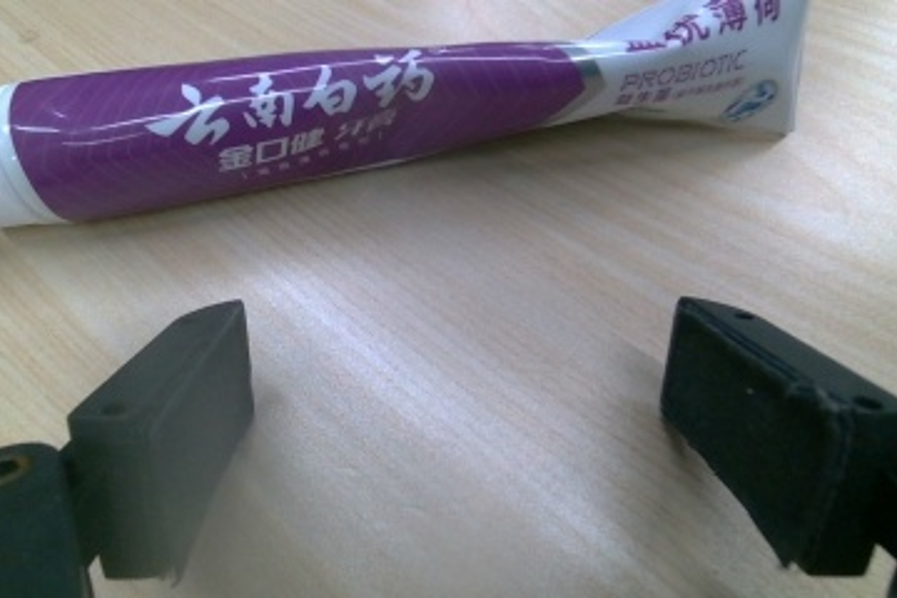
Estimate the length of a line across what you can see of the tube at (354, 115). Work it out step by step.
Physical size ≈ 2.4 cm
Edge pixels: (346, 51), (361, 167)
Size in pixels = √((361 - 346)² + (167 - 51)²) = 117 px
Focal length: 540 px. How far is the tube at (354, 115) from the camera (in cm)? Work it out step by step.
Depth = focal length · physical size / size in pixels = 540 · 2.4 / 117 = 11.1 cm
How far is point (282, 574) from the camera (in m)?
0.091
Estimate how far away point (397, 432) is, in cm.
10.2
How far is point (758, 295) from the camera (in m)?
0.116
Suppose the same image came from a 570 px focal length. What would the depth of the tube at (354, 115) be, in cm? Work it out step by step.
Depth = focal length · physical size / size in pixels = 570 · 2.4 / 117 = 11.7 cm
